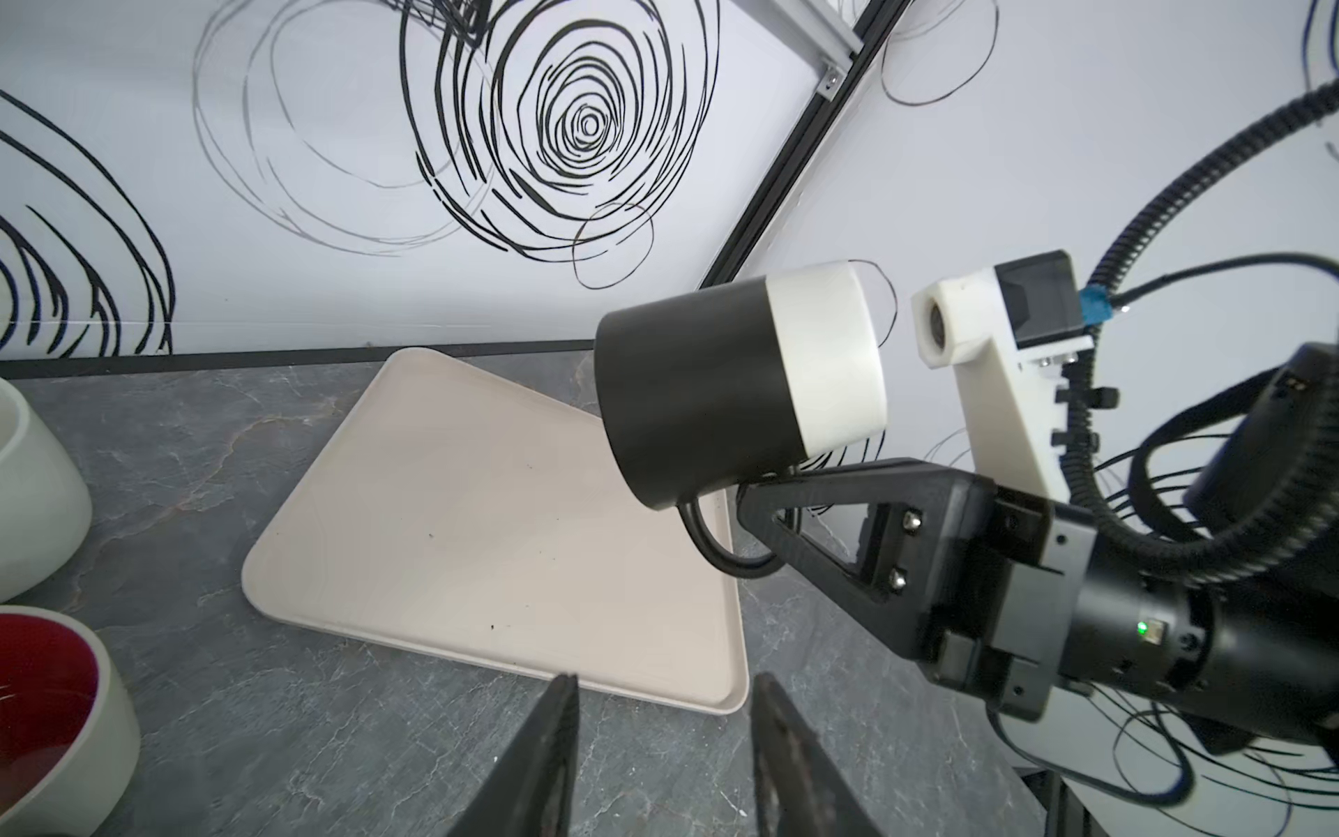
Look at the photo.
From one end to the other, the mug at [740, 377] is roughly one hundred three millimetres.
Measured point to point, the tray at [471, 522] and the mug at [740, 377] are three hundred three millimetres apart.
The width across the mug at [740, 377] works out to seventy-two millimetres.
